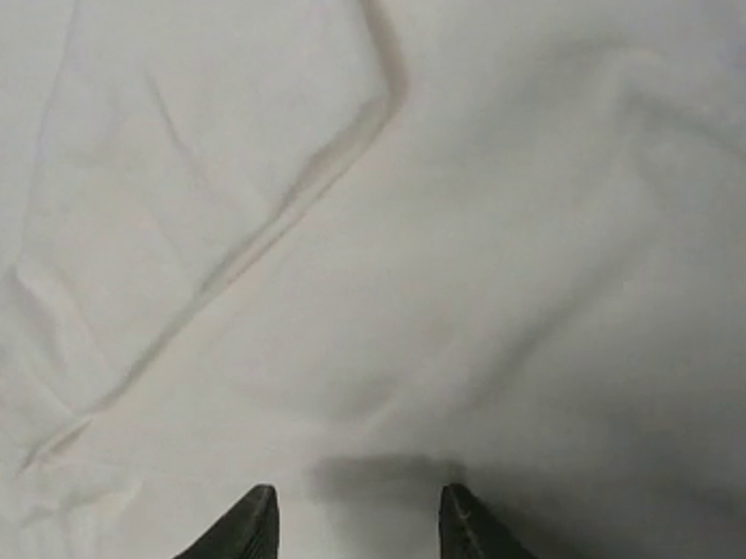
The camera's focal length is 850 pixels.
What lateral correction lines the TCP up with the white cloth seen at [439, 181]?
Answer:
right 1.3 cm
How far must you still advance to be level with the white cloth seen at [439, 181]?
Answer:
approximately 3.2 cm
